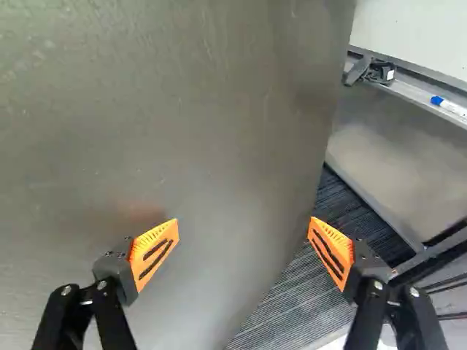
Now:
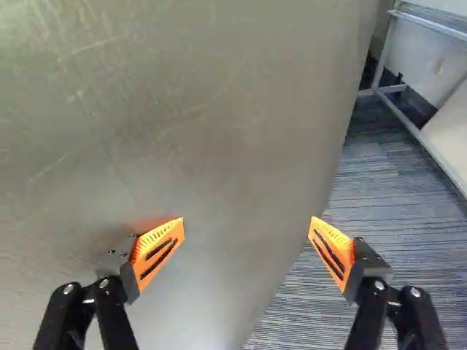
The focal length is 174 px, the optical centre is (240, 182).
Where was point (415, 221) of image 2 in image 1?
hidden
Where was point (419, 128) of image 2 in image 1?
hidden
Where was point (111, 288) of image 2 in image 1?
on the gripper
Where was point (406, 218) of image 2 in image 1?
hidden
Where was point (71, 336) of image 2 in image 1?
on the gripper
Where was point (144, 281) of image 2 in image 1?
moved
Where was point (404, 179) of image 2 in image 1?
hidden
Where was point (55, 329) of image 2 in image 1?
on the gripper
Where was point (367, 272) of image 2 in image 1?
on the gripper
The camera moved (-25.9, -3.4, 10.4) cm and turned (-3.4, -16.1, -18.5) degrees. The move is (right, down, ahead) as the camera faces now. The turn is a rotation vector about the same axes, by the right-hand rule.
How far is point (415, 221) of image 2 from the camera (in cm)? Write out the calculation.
Match in image 1: hidden, so can't triangulate
Estimated depth ~ 89.2 cm
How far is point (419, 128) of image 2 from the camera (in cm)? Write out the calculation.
Match in image 1: hidden, so can't triangulate
Estimated depth ~ 127.5 cm
